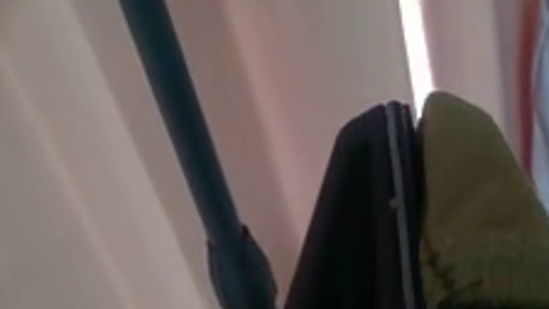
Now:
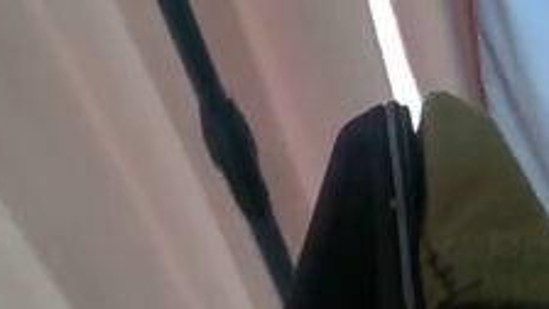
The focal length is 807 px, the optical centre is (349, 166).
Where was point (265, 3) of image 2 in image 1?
[284, 74]
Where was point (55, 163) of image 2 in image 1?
[22, 248]
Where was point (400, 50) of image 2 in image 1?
hidden
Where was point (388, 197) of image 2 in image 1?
on the gripper
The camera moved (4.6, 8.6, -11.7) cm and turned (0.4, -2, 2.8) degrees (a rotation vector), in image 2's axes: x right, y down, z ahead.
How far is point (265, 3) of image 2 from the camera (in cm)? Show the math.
In image 1: (284, 74)
Lens distortion: small
Corrected for the turn = (284, 74) rotated by (-0.4, 2, -2.8) degrees = (308, 82)
Parallax in y = 82 - 3 = 79 px
Pixels from centre = 82 - 166 = -84 px
Depth = (focal length * move down - pixels from centre * move ahead) / parallax = (807 * 8.6 - (-84) * (-11.7)) / 79 = (6940.2 - 982.8) / 79 = 5957.4 / 79 = 75.4 cm
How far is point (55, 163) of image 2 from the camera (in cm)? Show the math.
In image 1: (22, 248)
Lens distortion: small
Corrected for the turn = (22, 248) rotated by (-0.4, 2, -2.8) degrees = (59, 268)
Parallax in y = 268 - 163 = 105 px
Pixels from centre = 268 - 166 = 102 px
Depth = (focal length * move down - pixels from centre * move ahead) / parallax = (807 * 8.6 - 102 * (-11.7)) / 105 = (6940.2 - (-1193.4)) / 105 = 8133.6 / 105 = 77.5 cm
